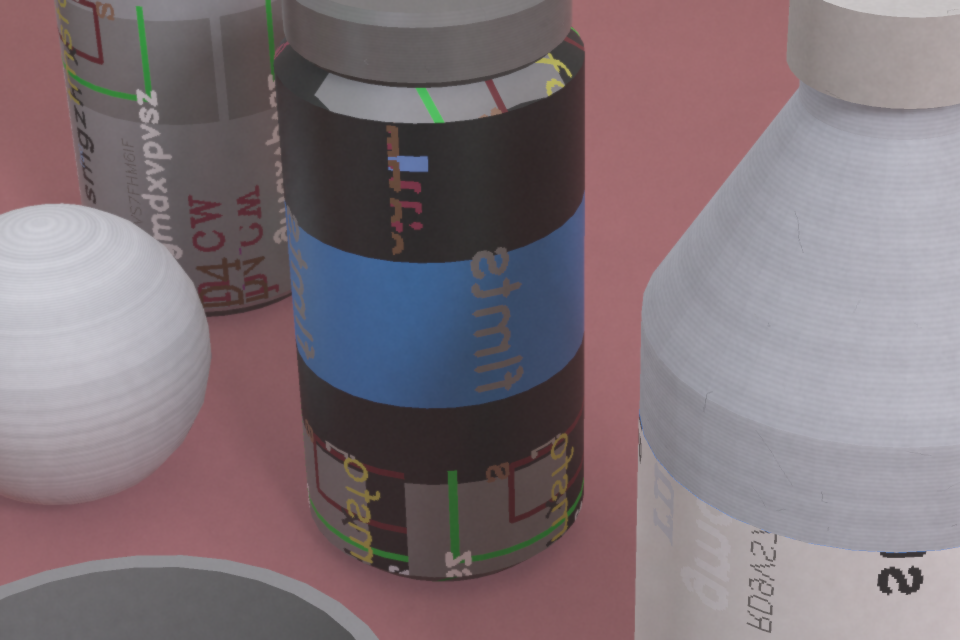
distance between point (x=408, y=161) and the ball near (x=92, y=354):
4 inches
point (x=167, y=89) distance from viewpoint:
20 inches
farther from lens, point (x=881, y=293) or the ball near (x=92, y=354):
the ball near (x=92, y=354)
point (x=262, y=416) range from camera:
20 inches
